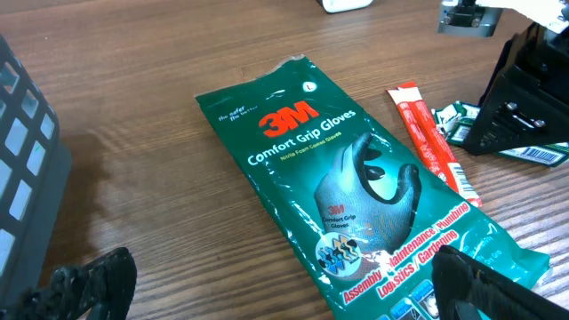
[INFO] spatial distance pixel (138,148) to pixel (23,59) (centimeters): 26.3
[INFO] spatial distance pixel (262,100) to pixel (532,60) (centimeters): 21.4
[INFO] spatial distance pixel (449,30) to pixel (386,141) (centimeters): 9.8
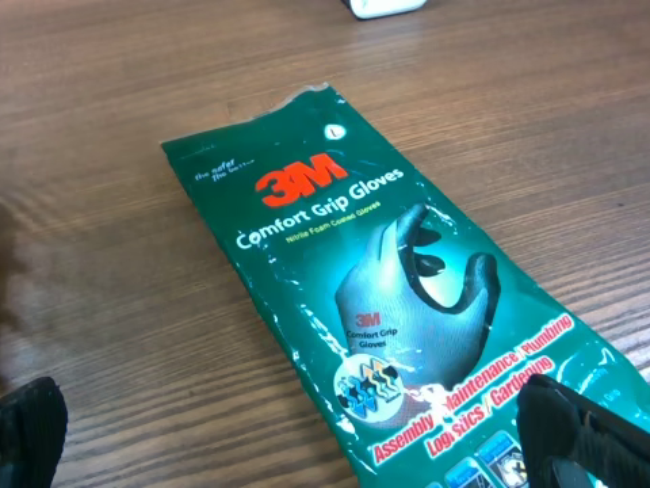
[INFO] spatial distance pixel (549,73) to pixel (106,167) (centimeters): 37.1
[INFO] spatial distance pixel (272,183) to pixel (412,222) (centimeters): 8.9
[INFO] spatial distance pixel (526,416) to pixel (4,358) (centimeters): 24.4
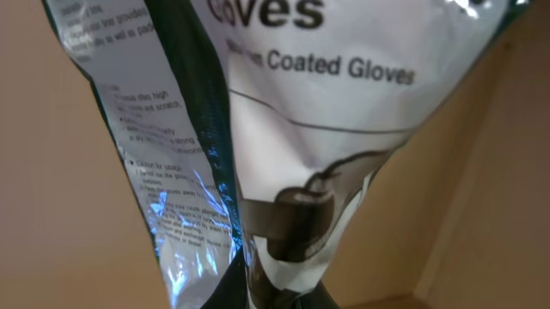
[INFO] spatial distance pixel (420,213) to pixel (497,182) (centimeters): 17.7
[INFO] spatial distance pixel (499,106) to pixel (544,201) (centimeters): 21.9
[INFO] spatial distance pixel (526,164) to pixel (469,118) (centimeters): 14.1
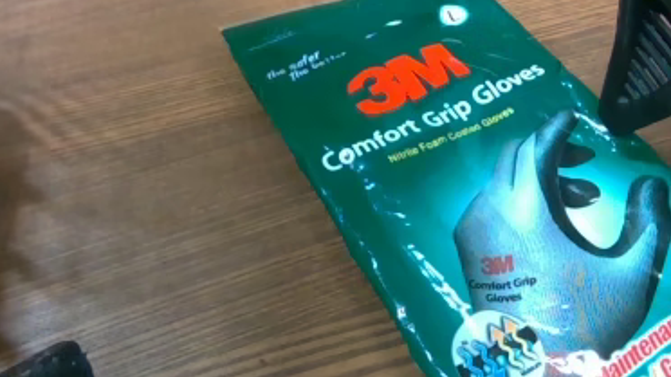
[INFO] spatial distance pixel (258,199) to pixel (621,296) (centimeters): 15.4
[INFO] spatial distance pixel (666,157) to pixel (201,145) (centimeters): 21.7
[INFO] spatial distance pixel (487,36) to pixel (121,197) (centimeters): 19.1
